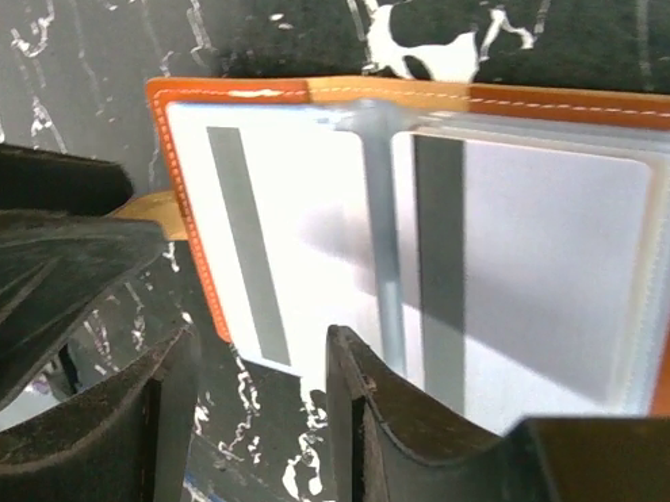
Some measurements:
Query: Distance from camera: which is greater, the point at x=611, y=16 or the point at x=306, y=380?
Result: point at x=306, y=380
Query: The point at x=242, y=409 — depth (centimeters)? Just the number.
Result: 27.9
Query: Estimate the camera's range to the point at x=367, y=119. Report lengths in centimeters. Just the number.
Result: 14.1
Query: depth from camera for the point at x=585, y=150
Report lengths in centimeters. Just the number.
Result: 11.4
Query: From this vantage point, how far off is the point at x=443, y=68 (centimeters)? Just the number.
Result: 13.5
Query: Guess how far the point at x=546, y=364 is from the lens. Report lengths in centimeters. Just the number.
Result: 14.3
